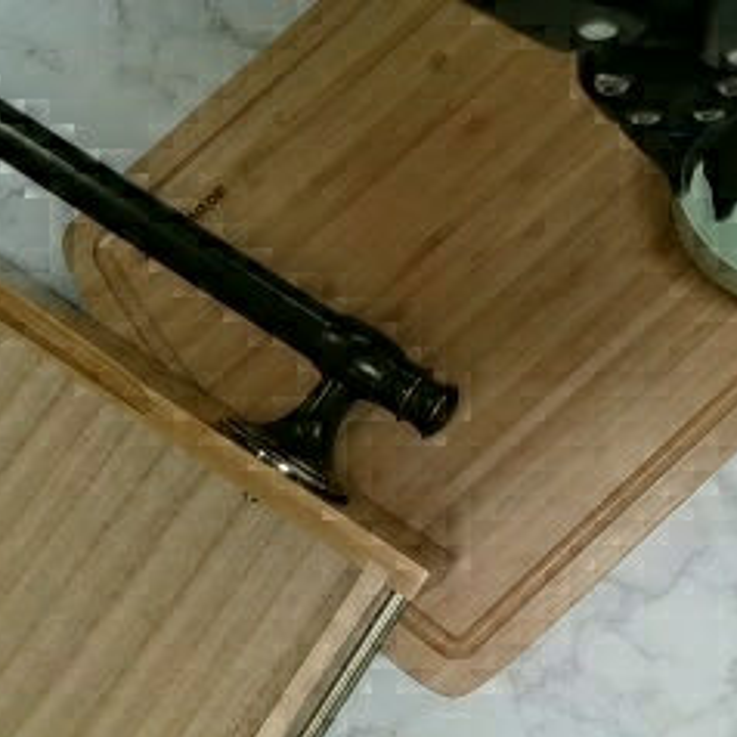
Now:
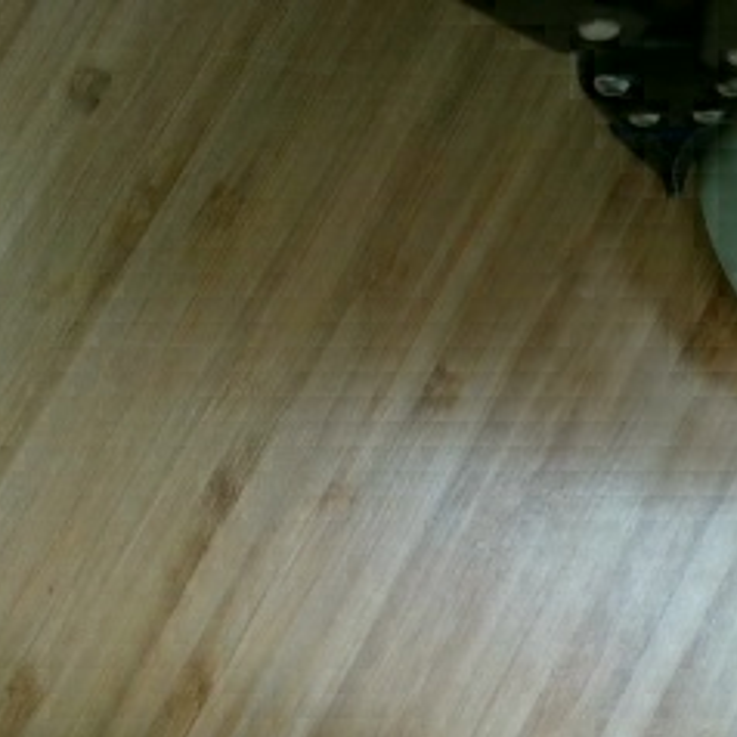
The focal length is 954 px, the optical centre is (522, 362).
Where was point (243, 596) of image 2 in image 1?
[428, 283]
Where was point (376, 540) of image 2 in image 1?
[490, 279]
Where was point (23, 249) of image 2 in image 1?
[389, 116]
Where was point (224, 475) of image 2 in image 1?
[438, 232]
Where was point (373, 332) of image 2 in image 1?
[518, 195]
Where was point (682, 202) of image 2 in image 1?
[668, 183]
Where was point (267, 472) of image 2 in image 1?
[455, 237]
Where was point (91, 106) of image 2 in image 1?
[436, 68]
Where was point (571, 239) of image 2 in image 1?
[614, 183]
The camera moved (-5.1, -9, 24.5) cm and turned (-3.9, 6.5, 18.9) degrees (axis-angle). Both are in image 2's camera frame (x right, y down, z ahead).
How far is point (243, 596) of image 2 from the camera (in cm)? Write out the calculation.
In image 1: (428, 283)
Lens distortion: small
With the camera's turn undone = (428, 283) rotated by (3.9, -6.5, -18.9) degrees = (286, 270)
Shift in y = 270 - 596 = -326 px
Pixels from centre = 270 - 362 = -92 px
Depth = (focal length × move down - pixels from centre × move ahead) / shift = (954 × (-9) - (-92) × 24.5) / (-326) = (-8586 - (-2254)) / (-326) = -6332 / (-326) = 19.4 cm
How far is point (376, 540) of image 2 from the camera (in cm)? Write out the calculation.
In image 1: (490, 279)
Lens distortion: small
With the camera's turn undone = (490, 279) rotated by (3.9, -6.5, -18.9) degrees = (345, 246)
Shift in y = 246 - 540 = -294 px
Pixels from centre = 246 - 362 = -116 px
Depth = (focal length × move down - pixels from centre × move ahead) / shift = (954 × (-9) - (-116) × 24.5) / (-294) = (-8586 - (-2842)) / (-294) = -5744 / (-294) = 19.5 cm
